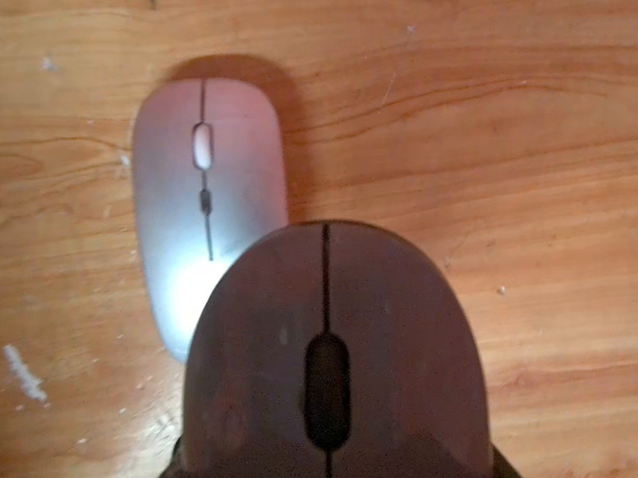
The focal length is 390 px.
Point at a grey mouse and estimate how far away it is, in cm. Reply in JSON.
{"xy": [208, 138], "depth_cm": 13.6}
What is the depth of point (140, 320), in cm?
17.2
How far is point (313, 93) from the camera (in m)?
0.154
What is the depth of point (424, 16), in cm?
14.9
